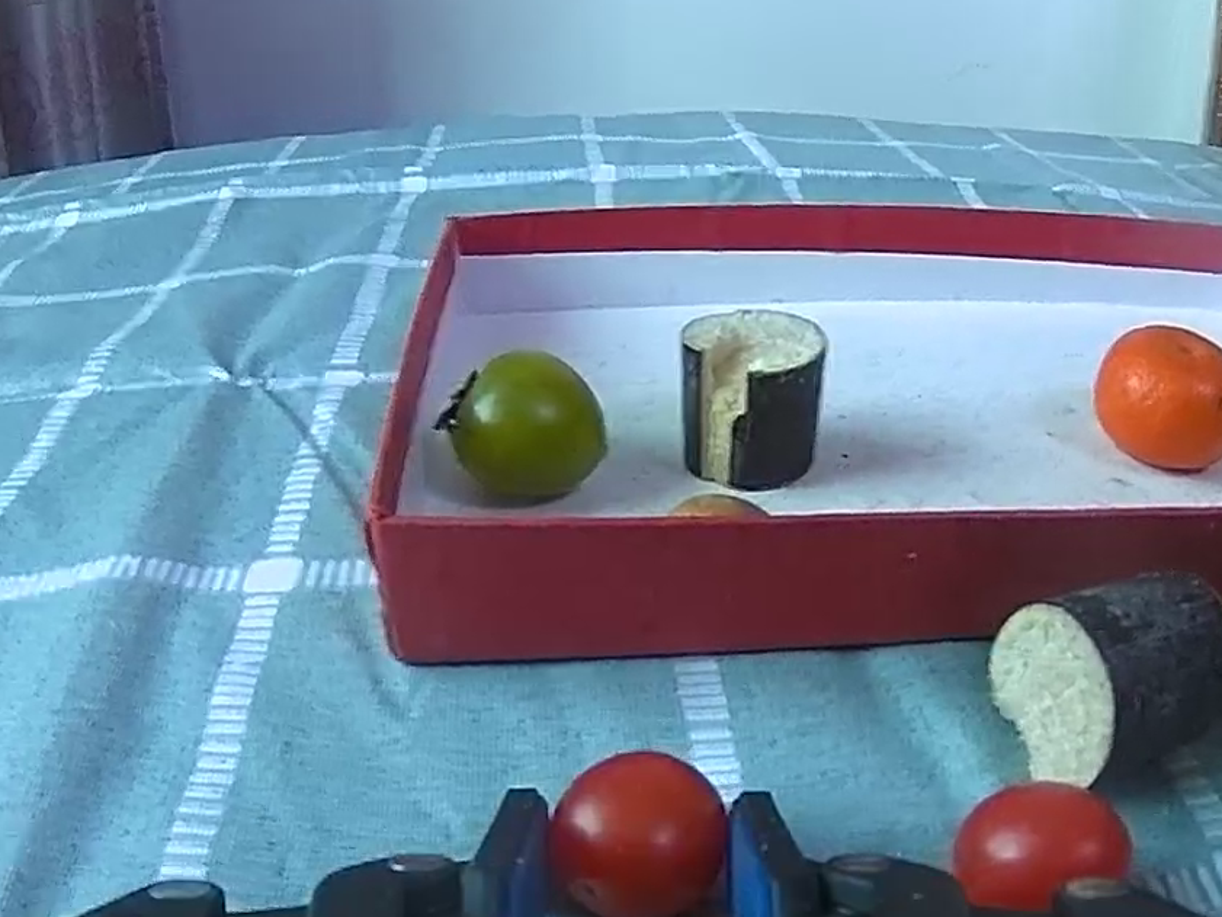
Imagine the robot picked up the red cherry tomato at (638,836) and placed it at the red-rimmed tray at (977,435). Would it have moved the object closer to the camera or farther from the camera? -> farther
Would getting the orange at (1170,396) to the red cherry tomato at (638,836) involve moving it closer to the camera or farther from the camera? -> closer
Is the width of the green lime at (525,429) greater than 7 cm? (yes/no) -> no
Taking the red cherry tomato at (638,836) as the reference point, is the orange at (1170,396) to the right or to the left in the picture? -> right
